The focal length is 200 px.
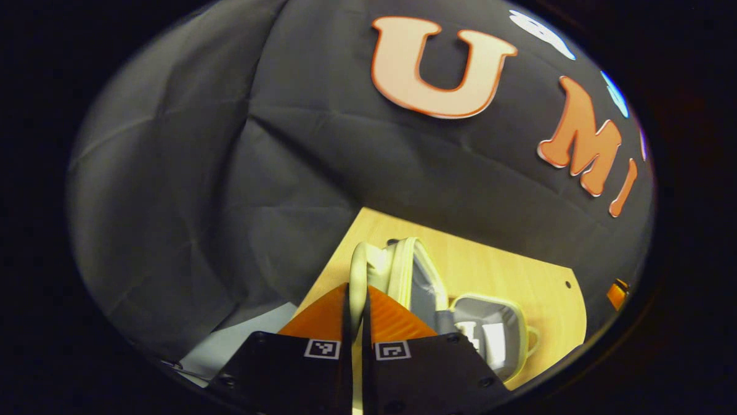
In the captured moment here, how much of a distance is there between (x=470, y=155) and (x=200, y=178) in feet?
2.350

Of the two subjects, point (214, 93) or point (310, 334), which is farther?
point (214, 93)

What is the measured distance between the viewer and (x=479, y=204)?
52.2cm

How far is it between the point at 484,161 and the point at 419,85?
26.8cm

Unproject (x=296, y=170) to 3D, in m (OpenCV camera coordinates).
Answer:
(-0.227, -0.133, 0.582)

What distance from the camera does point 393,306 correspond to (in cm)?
10.9

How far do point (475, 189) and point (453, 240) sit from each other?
8.88 inches

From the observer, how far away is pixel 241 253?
1.987 feet

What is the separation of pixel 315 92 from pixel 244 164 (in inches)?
12.57

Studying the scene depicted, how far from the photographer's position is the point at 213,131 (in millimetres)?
372

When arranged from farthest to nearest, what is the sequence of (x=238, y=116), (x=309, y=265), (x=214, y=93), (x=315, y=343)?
(x=309, y=265) → (x=238, y=116) → (x=214, y=93) → (x=315, y=343)

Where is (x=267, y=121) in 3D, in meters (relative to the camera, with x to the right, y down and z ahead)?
(-0.299, -0.294, 0.481)

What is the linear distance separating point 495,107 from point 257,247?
89.5cm

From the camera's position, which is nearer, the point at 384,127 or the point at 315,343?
the point at 315,343

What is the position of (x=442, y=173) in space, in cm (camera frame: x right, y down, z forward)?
(19.9, -10.3, 50.0)

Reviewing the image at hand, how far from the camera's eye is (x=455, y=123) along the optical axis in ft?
1.310

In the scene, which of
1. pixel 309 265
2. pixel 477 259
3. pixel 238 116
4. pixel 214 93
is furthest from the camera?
pixel 309 265

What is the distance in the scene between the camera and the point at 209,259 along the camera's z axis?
46.4 cm

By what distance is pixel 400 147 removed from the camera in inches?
19.16

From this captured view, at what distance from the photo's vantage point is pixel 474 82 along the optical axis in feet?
1.029

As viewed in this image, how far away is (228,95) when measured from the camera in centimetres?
35.9

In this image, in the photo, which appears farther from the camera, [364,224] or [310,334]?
[364,224]

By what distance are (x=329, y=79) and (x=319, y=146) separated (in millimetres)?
221
